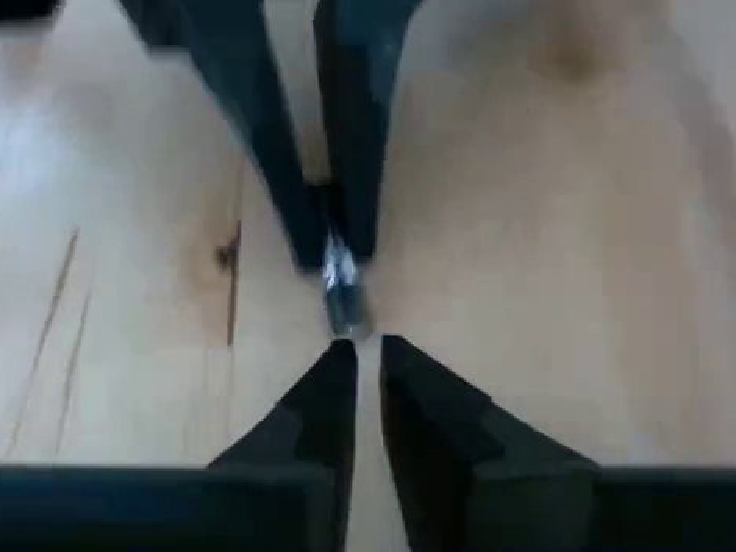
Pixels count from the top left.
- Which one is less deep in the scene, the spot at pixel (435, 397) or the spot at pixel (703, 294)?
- The spot at pixel (435, 397).
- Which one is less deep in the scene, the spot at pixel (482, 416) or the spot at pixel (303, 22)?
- The spot at pixel (482, 416).
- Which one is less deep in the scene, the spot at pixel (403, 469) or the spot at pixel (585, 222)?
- The spot at pixel (403, 469).
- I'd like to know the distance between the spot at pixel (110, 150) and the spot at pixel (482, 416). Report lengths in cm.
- 15.3 centimetres.
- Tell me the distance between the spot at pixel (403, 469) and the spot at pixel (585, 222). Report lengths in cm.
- 8.5 centimetres.
